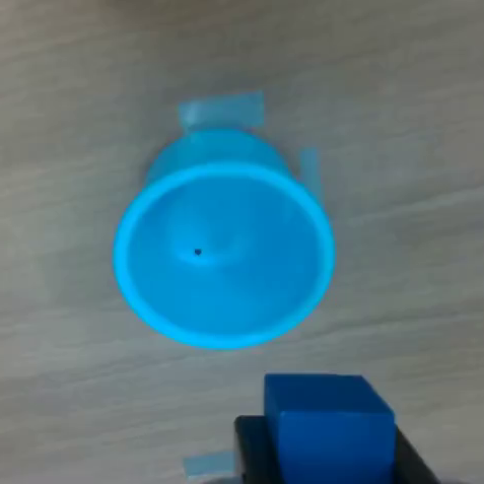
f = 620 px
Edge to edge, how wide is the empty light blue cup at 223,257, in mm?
roughly 97 millimeters

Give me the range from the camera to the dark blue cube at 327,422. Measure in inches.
roughly 5.2 inches

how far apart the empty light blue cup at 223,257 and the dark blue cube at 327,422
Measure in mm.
roughly 223 millimeters

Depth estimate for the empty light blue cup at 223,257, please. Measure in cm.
roughly 35.3 centimeters

